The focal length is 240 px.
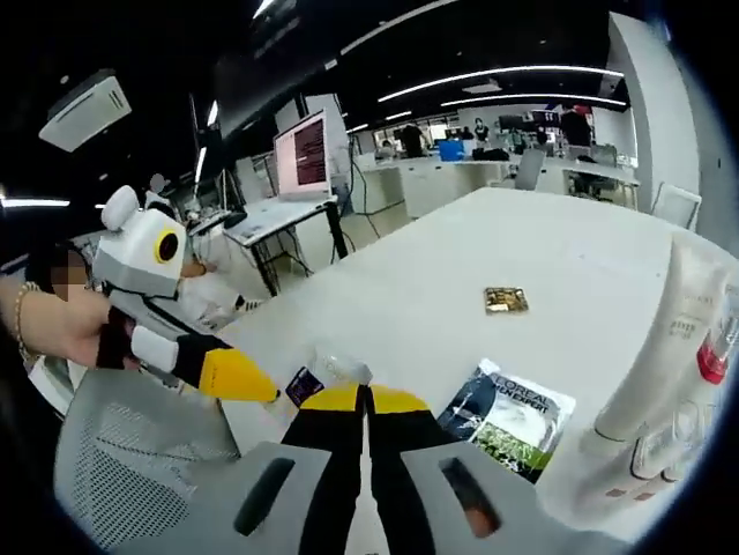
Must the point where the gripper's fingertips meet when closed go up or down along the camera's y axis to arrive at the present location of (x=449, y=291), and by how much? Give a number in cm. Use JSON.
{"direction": "up", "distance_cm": 3.4}

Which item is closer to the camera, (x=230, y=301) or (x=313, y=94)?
(x=230, y=301)

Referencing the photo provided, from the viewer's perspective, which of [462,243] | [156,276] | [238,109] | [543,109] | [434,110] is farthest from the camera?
[434,110]

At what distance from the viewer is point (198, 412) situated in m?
0.23

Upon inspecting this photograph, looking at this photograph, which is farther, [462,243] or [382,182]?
[382,182]

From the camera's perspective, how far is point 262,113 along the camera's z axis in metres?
0.53

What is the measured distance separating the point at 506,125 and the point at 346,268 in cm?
551.4

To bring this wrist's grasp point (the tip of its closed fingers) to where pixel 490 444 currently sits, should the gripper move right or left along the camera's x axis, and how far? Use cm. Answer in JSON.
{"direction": "right", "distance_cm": 9.2}

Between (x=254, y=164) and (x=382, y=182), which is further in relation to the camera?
(x=254, y=164)

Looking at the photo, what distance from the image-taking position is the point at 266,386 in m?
0.12

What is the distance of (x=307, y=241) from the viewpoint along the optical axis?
2061mm

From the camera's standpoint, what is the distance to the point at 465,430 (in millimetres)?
169

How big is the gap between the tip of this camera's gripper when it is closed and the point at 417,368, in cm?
14.2

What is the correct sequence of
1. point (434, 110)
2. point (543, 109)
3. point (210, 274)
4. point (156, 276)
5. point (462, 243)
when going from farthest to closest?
point (434, 110)
point (543, 109)
point (210, 274)
point (462, 243)
point (156, 276)

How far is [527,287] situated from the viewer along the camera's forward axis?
0.32 m

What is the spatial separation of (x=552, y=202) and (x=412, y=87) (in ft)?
15.70

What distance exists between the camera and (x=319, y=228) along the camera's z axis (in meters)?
2.12

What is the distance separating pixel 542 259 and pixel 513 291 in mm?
135

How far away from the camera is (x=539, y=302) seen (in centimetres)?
28.5

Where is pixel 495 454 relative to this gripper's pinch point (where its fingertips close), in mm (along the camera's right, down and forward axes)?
(94, 88, 11)

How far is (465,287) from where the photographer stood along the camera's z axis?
1.207 ft

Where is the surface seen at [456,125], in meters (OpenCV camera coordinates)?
(2.065, -3.492, 4.506)

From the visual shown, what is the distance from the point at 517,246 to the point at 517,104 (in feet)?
18.04

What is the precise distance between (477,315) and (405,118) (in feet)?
18.44

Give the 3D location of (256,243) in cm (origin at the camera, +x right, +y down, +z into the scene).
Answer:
(-23.5, -7.6, 48.7)

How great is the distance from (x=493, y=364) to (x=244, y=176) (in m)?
5.69

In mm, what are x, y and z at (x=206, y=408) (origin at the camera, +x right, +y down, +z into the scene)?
(-213, 173, 240)
